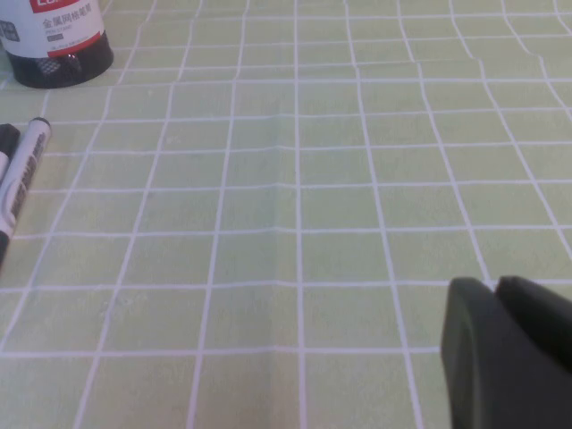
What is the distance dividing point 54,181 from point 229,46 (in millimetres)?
211

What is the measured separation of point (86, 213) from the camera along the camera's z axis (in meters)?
0.33

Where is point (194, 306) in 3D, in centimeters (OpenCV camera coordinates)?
(-4.3, 4.4, 27.8)

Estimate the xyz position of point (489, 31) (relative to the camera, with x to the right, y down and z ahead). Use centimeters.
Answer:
(18.8, -16.9, 48.8)

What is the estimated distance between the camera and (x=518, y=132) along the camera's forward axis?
0.38m

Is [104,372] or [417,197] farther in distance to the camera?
[417,197]

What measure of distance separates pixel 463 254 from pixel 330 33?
28.1 cm

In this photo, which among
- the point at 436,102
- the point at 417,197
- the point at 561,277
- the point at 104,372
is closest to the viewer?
the point at 104,372

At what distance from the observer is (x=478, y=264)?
11.45 inches

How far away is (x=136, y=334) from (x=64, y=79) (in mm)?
264

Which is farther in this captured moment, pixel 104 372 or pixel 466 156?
pixel 466 156

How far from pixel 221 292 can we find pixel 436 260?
0.12 m

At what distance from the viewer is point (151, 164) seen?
1.198 feet

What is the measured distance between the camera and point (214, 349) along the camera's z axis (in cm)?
25.8

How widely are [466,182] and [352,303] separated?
12.2cm

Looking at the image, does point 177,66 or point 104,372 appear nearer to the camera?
point 104,372

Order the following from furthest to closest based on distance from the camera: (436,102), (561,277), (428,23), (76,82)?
(428,23) → (76,82) → (436,102) → (561,277)

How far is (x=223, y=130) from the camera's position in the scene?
1.282 ft

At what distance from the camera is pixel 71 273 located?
11.72 inches

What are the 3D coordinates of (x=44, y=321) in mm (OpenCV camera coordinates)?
(-118, 51, 275)

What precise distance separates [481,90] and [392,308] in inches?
8.88

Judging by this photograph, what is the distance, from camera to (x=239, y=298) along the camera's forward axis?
27.9cm

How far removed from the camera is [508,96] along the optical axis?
0.41 meters
